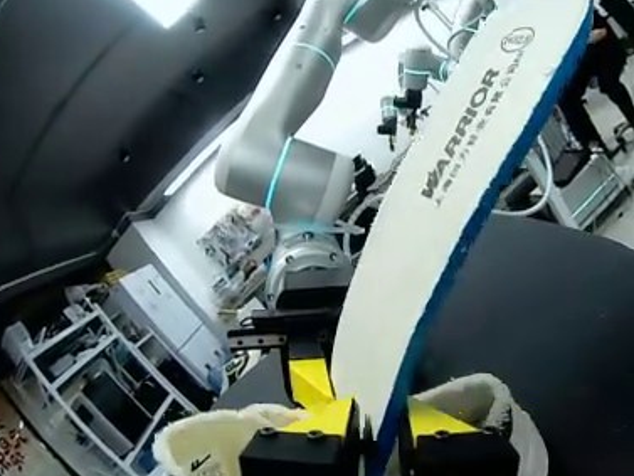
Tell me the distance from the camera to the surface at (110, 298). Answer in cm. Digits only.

358.8

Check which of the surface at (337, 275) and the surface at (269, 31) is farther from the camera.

surface at (269, 31)

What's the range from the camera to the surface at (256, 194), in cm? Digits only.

41.0

